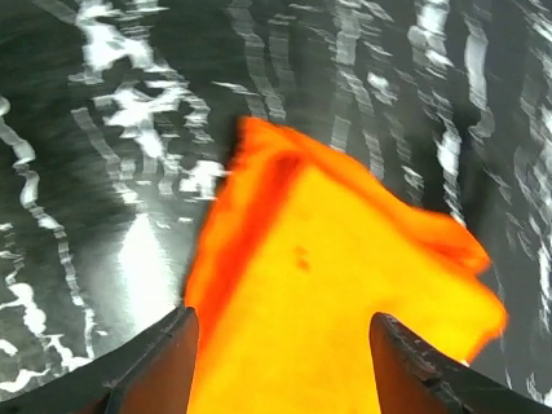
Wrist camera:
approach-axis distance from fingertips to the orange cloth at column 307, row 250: 117 millimetres
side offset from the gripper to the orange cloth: Right: 11 millimetres
